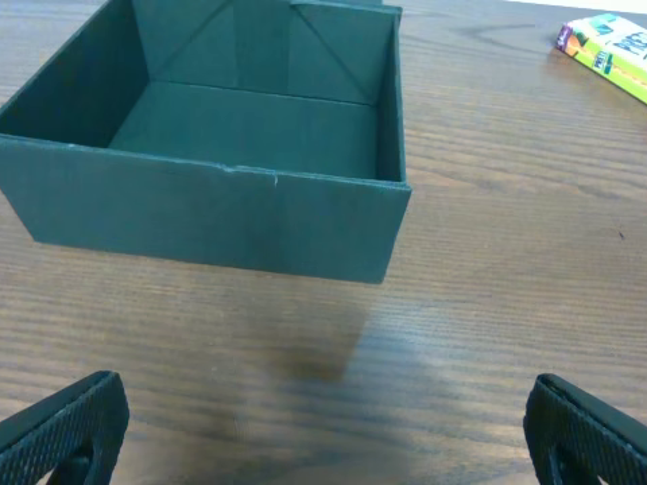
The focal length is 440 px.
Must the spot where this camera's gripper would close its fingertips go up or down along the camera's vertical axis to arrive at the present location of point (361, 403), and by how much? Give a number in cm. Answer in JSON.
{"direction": "down", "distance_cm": 4.4}

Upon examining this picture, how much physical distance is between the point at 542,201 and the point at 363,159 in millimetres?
133

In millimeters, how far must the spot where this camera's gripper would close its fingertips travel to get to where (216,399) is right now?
130

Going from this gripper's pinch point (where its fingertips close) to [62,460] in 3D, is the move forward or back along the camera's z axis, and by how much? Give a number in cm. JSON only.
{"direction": "back", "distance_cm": 2.0}

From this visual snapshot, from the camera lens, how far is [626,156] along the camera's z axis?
1.170 feet

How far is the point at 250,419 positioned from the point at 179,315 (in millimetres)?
68

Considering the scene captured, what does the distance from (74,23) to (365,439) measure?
46.4 cm

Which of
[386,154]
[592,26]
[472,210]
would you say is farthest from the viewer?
[592,26]

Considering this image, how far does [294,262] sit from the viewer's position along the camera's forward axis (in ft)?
0.802

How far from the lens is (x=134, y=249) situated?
25.0 centimetres

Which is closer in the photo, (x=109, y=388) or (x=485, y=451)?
(x=109, y=388)

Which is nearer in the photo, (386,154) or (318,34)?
(386,154)

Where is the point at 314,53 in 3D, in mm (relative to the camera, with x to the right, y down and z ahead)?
(-7, -145, 334)

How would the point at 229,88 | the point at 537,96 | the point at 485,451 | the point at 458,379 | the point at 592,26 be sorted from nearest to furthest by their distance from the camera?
the point at 485,451 → the point at 458,379 → the point at 229,88 → the point at 537,96 → the point at 592,26

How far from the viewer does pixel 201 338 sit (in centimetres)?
22.6

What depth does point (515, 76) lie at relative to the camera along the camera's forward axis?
42.6 cm

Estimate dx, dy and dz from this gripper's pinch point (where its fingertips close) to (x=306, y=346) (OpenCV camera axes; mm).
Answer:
(-8, 20, 133)

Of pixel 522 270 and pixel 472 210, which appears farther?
pixel 472 210

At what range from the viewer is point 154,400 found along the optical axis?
20.5 cm

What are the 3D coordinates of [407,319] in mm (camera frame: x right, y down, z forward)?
(47, 43, 243)

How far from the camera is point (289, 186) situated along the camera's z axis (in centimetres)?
19.6

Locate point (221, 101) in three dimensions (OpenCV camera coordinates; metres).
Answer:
(-0.082, -0.114, 0.355)

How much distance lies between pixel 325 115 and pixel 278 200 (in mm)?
173

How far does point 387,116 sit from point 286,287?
0.126 meters

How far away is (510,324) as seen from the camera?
9.72 inches

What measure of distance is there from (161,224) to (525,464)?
0.212 metres

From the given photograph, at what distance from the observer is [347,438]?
0.201 metres
